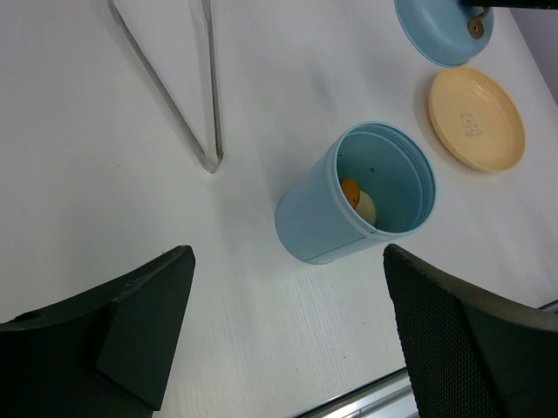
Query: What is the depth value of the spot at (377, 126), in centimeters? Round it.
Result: 31 centimeters
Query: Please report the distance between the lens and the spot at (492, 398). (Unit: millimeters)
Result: 71 millimeters
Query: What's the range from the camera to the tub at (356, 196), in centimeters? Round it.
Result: 35 centimeters
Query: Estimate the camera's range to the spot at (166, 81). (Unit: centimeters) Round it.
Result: 42 centimeters
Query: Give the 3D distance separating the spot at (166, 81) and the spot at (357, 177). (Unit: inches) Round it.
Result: 10 inches
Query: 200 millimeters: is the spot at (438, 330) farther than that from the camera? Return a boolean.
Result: false
